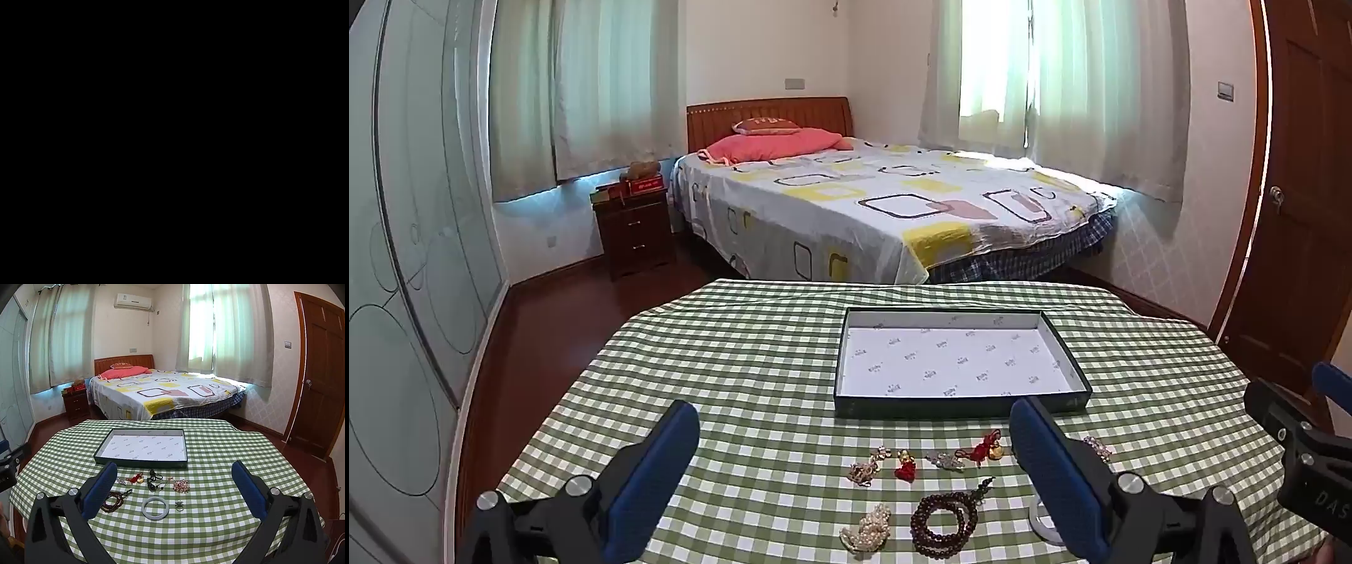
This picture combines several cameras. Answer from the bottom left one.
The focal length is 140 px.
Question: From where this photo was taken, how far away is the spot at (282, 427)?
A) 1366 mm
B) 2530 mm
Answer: A

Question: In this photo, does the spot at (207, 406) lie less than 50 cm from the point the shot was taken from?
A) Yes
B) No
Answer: B

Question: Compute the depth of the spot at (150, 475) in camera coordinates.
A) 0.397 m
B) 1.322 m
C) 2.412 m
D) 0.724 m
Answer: A

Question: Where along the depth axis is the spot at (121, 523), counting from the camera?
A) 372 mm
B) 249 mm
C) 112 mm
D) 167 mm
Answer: B

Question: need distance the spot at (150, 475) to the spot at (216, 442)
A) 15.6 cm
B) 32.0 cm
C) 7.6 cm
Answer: B

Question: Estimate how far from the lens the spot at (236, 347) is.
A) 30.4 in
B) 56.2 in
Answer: B

